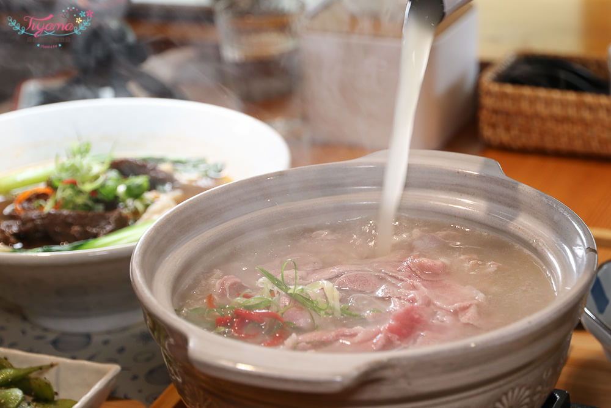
Give the depth of the shredded vegetable topping near column 269, row 309 relative to the camera. (in inches) Answer in JSON.

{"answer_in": 18.7}

What's the real length of the shredded vegetable topping near column 269, row 309, longest dimension (inches)? Answer in JSON.

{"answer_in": 3.0}

Between the red chili slice near column 28, row 195 and the dark braised beef near column 143, row 170, how far is it (inches)? Answer in JSON.

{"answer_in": 3.3}

distance camera the red chili slice near column 28, row 195
(in inches) Answer in JSON.

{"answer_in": 27.2}

